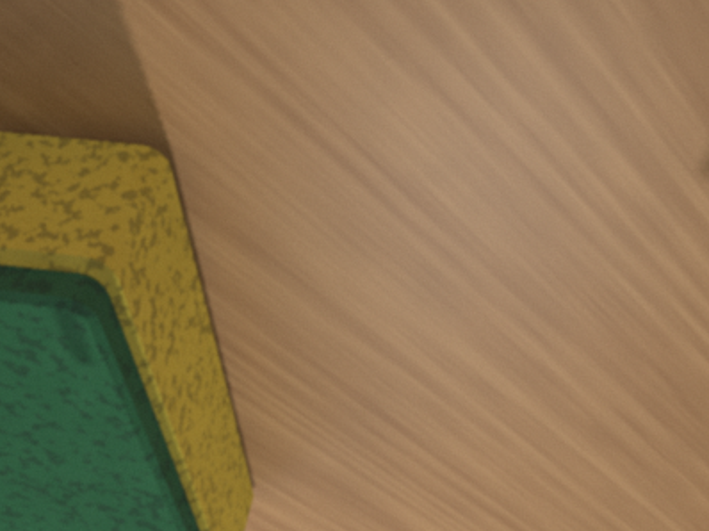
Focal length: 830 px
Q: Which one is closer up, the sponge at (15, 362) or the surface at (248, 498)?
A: the sponge at (15, 362)
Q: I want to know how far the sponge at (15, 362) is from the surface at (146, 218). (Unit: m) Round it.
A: 0.03 meters
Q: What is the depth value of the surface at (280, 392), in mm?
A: 171 millimeters
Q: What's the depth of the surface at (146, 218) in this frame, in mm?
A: 118 millimeters
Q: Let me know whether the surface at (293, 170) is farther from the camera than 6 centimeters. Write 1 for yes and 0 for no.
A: 1
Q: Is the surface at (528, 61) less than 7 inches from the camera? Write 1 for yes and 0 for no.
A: 1
